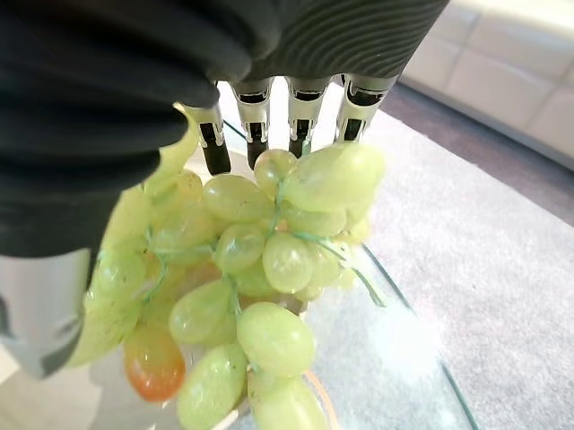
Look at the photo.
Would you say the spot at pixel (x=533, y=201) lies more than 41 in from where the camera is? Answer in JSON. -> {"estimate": false}
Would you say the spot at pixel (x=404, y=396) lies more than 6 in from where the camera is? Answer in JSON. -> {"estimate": true}
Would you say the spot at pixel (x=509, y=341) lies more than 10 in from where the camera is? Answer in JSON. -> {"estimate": true}
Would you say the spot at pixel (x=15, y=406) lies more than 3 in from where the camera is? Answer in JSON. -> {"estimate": true}
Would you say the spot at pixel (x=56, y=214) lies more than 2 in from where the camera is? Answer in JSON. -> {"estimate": true}
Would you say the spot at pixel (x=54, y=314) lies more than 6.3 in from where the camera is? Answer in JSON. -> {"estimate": false}
